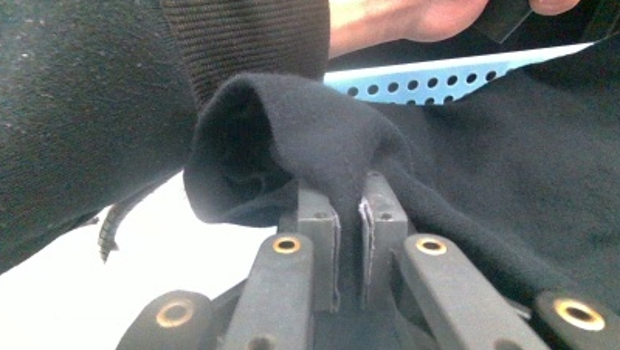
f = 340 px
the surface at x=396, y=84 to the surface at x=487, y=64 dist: 3 inches
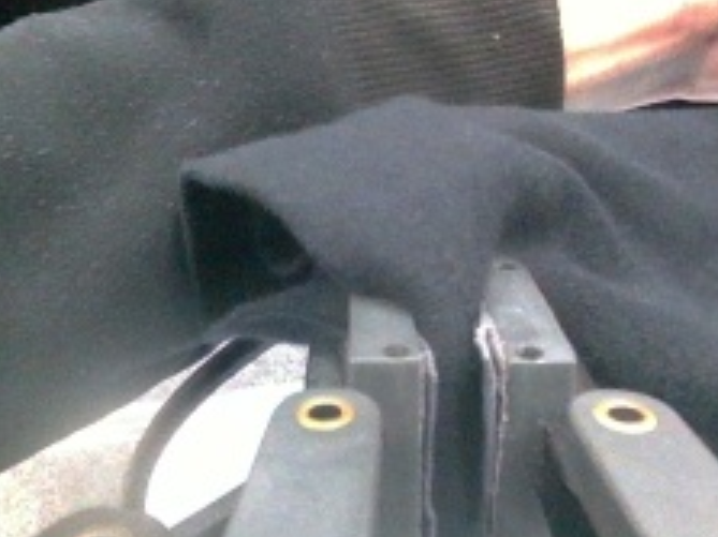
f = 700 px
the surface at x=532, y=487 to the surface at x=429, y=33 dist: 5 inches
